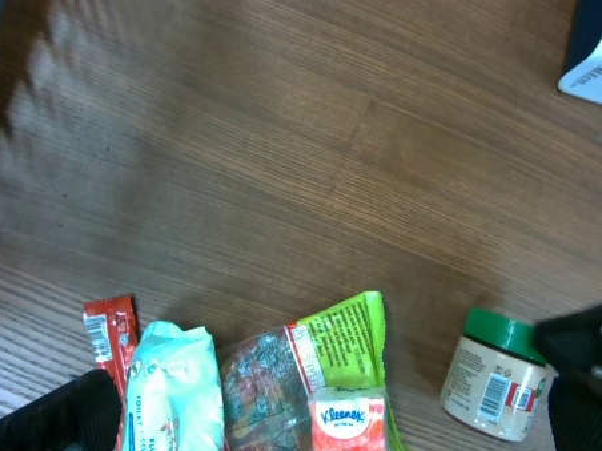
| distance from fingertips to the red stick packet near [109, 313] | 0.271 m |
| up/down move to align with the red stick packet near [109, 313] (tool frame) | down 0.112 m |
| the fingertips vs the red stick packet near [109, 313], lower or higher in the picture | lower |
